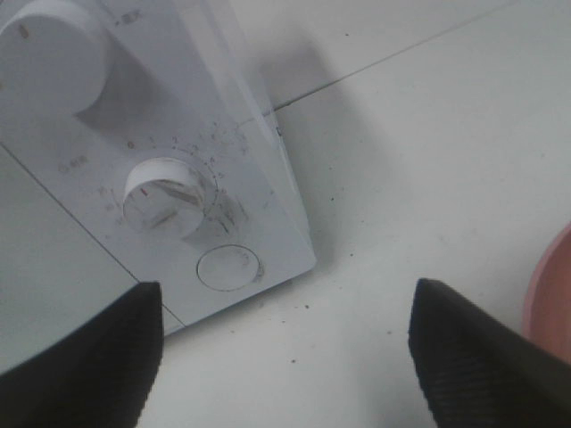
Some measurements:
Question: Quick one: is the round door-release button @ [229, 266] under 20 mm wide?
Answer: No

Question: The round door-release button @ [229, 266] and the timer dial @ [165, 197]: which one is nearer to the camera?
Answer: The timer dial

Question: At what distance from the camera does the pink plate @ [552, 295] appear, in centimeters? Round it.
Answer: ~19 cm

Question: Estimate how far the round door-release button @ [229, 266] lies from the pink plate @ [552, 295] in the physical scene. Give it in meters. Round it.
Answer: ~0.16 m

